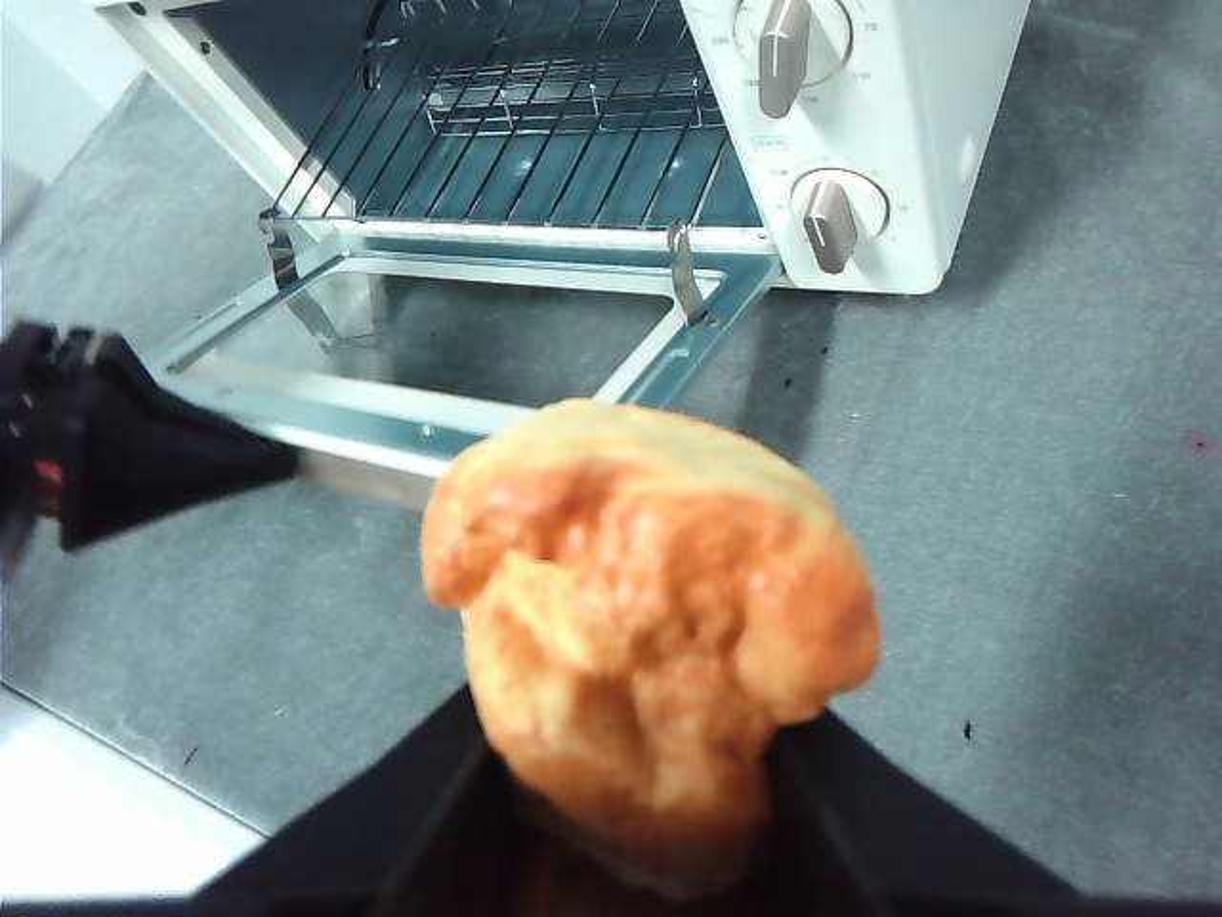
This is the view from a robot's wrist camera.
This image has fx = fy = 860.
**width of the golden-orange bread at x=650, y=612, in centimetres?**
approximately 4.3 cm

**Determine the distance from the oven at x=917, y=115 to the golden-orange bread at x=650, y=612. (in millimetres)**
approximately 249 mm

